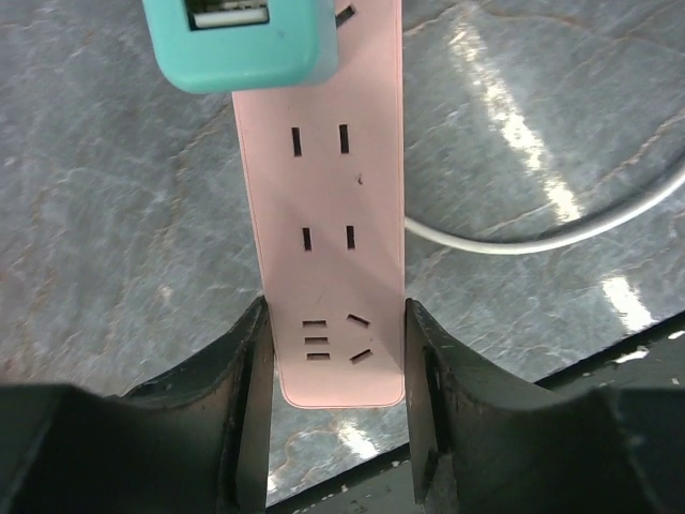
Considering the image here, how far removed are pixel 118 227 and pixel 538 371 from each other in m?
0.18

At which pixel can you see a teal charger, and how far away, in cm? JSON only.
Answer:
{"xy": [241, 44], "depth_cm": 6.2}

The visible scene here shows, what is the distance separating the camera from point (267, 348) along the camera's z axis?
116 millimetres

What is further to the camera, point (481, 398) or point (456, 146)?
point (456, 146)

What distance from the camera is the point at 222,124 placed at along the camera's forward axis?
0.14 metres

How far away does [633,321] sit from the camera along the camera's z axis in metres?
0.16

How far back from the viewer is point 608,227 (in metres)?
0.15

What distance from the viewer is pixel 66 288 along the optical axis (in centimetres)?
17.6

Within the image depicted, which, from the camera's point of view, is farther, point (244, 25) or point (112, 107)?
point (112, 107)

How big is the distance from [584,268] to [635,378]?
5.8 cm

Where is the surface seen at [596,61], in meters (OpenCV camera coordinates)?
(0.076, -0.060, 0.126)

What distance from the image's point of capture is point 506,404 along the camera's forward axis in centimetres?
6.3

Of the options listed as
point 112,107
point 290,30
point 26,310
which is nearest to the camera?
point 290,30

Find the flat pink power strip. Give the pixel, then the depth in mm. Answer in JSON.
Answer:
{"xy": [322, 214], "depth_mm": 123}

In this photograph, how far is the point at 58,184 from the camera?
0.513 feet

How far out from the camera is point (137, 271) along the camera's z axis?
17.0 centimetres

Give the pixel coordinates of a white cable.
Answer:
[504, 247]

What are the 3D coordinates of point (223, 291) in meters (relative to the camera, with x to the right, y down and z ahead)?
(-0.051, 0.013, 0.171)

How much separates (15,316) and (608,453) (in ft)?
0.74

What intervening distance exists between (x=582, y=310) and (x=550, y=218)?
0.04m
